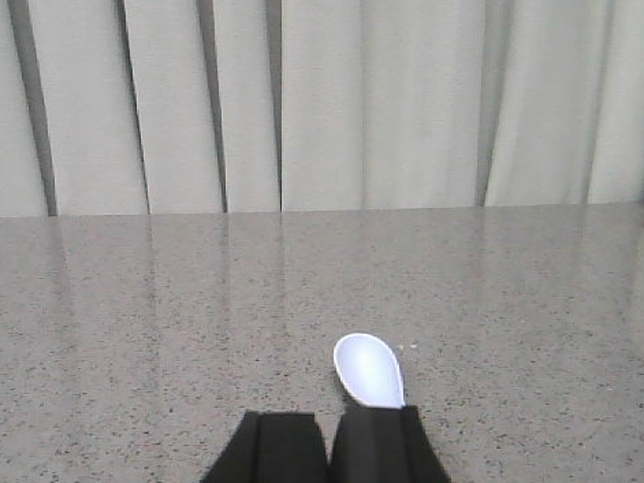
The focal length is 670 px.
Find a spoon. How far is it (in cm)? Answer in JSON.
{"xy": [367, 367], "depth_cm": 37.9}
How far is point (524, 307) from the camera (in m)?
0.505
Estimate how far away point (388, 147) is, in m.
0.759
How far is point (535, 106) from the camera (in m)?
0.744
